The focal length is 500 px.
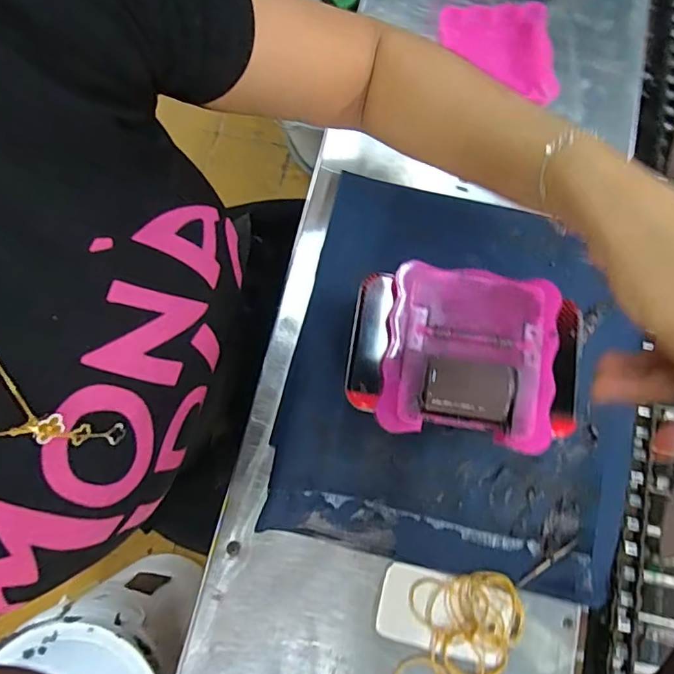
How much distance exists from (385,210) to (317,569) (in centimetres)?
30.9

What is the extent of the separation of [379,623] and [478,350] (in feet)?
0.815

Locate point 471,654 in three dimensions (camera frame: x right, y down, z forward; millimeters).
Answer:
(106, 237, 420)

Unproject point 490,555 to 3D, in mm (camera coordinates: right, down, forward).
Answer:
(125, 171, 426)

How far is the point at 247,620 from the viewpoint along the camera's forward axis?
1.467 feet

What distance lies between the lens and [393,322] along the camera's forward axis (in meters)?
0.328

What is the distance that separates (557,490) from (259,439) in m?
0.251

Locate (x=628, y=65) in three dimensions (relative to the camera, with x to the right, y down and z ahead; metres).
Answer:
(0.301, -0.279, 0.455)

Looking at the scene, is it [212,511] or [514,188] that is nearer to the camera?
[514,188]

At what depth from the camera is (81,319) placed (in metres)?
0.235

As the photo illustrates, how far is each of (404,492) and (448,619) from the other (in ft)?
0.320

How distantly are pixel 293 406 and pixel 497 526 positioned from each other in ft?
0.629

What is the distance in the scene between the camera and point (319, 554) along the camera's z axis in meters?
0.443

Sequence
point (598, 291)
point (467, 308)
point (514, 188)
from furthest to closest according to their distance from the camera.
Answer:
point (598, 291), point (467, 308), point (514, 188)

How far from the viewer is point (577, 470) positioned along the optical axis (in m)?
0.423

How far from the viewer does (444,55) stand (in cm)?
28.7

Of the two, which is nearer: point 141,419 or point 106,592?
point 141,419

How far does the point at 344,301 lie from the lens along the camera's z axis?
45.9cm

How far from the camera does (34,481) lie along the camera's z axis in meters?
0.238

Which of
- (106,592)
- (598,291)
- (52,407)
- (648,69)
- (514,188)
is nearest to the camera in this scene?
(52,407)

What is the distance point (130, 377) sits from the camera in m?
0.263

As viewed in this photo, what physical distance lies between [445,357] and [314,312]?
17.3cm

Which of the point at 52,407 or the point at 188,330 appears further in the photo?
the point at 188,330
